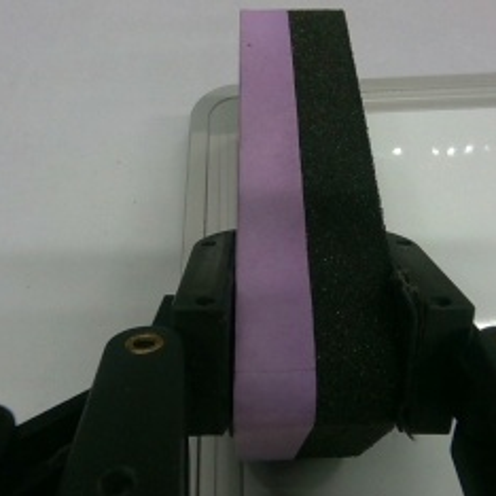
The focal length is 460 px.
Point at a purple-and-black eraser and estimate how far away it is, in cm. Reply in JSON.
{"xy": [316, 365], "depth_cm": 7.2}
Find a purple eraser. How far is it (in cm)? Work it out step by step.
Pixel: (276, 395)
Edge pixels: (238, 235), (304, 235)
Apparent span = 304 − 238 = 66 px
Physical span ≈ 1.1 cm
Depth = focal length × physical span / apparent span = 460 × 1.1 / 66 = 7.7 cm
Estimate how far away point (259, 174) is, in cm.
8.5
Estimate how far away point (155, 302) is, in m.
0.145
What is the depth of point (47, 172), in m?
0.176
